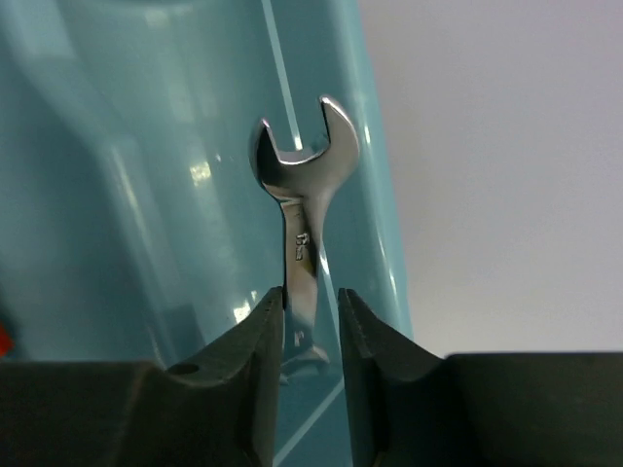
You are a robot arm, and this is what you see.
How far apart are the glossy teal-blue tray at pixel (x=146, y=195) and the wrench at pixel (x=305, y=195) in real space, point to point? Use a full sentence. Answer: The estimated distance from the wrench at pixel (x=305, y=195) to the glossy teal-blue tray at pixel (x=146, y=195) is 5.2 cm.
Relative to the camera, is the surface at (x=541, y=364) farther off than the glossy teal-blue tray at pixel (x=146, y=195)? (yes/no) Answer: no
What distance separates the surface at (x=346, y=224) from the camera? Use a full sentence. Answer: The surface at (x=346, y=224) has a depth from the camera of 22.6 cm.
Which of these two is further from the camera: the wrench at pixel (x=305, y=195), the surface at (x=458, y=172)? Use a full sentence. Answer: Between the surface at (x=458, y=172) and the wrench at pixel (x=305, y=195), the one that lies farther from the camera is the surface at (x=458, y=172).
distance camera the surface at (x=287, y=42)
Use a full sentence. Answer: Looking through the camera, the surface at (x=287, y=42) is about 20.6 cm away.
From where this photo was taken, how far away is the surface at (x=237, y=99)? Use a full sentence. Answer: The estimated depth of the surface at (x=237, y=99) from the camera is 21.3 cm.
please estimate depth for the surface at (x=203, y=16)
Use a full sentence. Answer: Relative to the camera, the surface at (x=203, y=16) sits at a depth of 19.9 cm.
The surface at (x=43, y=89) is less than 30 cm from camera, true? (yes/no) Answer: yes
